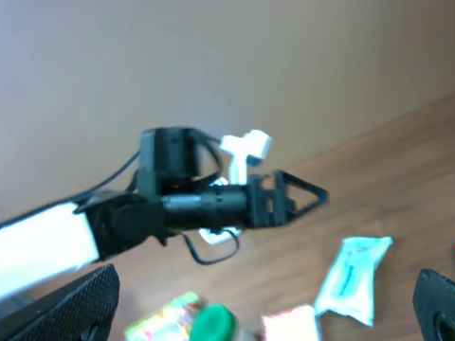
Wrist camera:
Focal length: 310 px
sideways offset of the teal packet from fingertips (mm; count right as positive): 103
jaw tips to the teal packet forward along the gripper's pointing direction (mm): 223
the teal packet offset above or below gripper aim (wrist camera) (mm; use signs: + is down): 247
